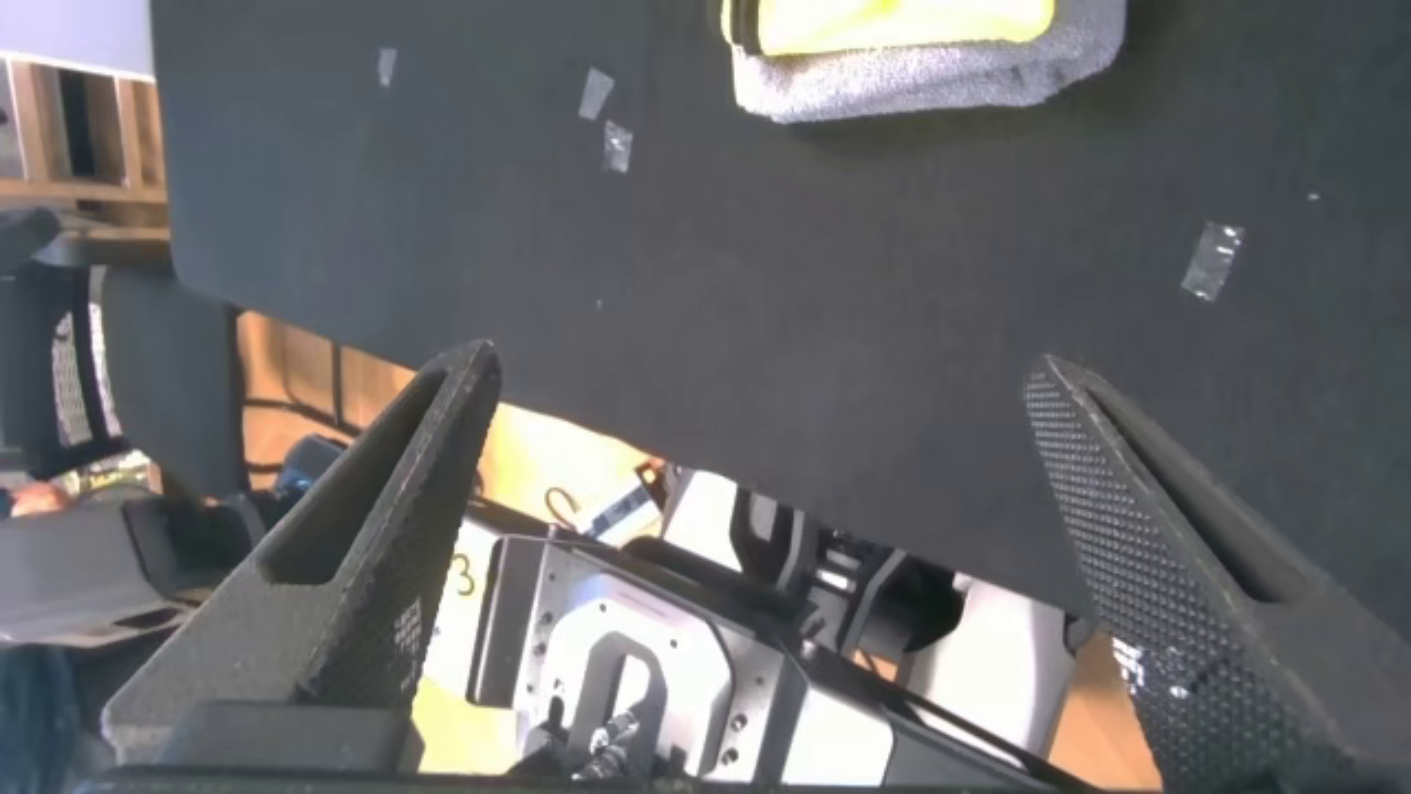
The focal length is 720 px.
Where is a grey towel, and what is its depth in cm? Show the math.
Position in the image: (977, 73)
Opposite edges: (736, 99), (1120, 41)
Size in pixels = sqrt((1120 - 736)**2 + (99 - 41)**2) = 388 px
Real size ~ 16.1 cm
Distance from the camera = focal length * real size / size in pixels = 720 * 16.1 / 388 = 29.9 cm
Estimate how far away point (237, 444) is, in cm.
138.2
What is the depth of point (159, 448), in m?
1.52
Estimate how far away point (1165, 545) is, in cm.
8.9
